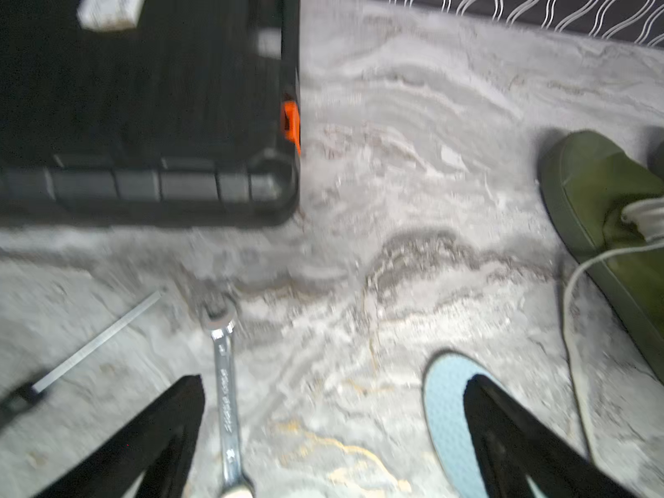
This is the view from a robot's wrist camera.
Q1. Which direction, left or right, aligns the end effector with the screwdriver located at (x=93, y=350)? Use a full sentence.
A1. Compared with the jaws, the screwdriver located at (x=93, y=350) is off to the left.

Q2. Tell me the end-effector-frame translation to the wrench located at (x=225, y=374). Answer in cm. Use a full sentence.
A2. The fingertips will meet the wrench located at (x=225, y=374) after a gripper-frame move of 8.9 cm left, 10.6 cm down and 9.1 cm forward.

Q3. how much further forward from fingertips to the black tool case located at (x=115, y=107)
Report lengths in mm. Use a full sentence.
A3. Counting only the direction the gripper points, the black tool case located at (x=115, y=107) is ahead of the jaw tips by 158 mm.

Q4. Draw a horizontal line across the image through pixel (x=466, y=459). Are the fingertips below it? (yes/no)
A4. No.

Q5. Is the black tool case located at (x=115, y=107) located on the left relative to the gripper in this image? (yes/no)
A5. yes

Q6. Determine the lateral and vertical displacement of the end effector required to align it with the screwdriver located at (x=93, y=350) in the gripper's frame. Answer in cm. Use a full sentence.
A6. In the tool frame, pointing the fingers straight at the screwdriver located at (x=93, y=350) calls for a shift of 18.9 cm left and 8.6 cm down.

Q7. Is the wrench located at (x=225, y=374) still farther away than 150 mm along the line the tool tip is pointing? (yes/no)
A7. no

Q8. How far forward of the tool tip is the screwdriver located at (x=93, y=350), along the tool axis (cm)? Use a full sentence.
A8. The along-axis distance from the fingertips to the screwdriver located at (x=93, y=350) works out to 9.6 cm.

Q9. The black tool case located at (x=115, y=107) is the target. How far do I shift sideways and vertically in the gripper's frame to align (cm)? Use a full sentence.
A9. Aligning the claw with the black tool case located at (x=115, y=107) in gripper coordinates takes 15.9 cm left and 7.5 cm up.

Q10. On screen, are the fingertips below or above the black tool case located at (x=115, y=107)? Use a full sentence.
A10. In the frame, the fingertips are below the black tool case located at (x=115, y=107).

